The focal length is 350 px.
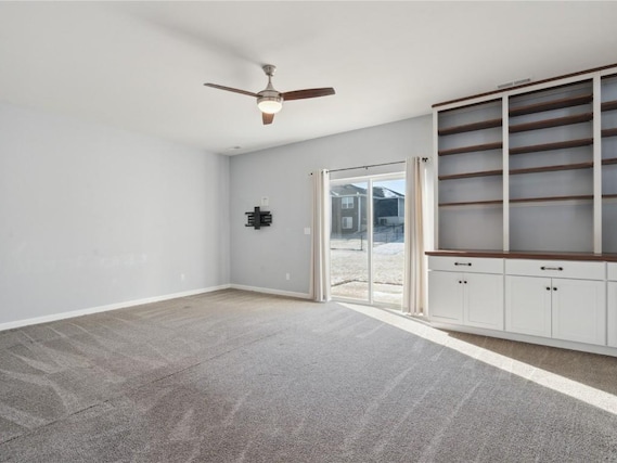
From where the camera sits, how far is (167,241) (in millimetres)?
6342

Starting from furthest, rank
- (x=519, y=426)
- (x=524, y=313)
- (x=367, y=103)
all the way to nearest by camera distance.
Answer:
(x=367, y=103) → (x=524, y=313) → (x=519, y=426)

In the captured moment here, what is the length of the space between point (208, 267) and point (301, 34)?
17.1ft

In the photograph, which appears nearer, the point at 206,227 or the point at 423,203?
the point at 423,203

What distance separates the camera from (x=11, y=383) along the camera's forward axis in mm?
2826

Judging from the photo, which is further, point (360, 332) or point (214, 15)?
point (360, 332)

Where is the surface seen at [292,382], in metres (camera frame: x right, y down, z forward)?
(-0.14, 1.24, 2.87)

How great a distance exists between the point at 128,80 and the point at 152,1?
1541mm

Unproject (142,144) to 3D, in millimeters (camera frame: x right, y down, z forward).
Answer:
(-2831, -1480, 5897)

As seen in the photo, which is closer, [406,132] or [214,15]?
[214,15]

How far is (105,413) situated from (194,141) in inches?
196

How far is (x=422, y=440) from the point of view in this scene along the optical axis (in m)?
2.08

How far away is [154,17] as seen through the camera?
2.70m

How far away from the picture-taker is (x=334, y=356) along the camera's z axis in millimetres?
3451

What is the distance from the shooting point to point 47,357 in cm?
341

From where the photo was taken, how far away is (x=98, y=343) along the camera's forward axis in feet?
12.6

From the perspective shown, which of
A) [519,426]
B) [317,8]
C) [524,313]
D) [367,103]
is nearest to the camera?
[519,426]

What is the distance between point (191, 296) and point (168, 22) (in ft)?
16.0

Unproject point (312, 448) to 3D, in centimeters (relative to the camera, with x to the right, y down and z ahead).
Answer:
(2, 125, 201)

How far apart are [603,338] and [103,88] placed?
589 cm

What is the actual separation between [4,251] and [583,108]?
281 inches

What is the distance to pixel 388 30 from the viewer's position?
9.63 ft

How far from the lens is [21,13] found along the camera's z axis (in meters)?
2.61
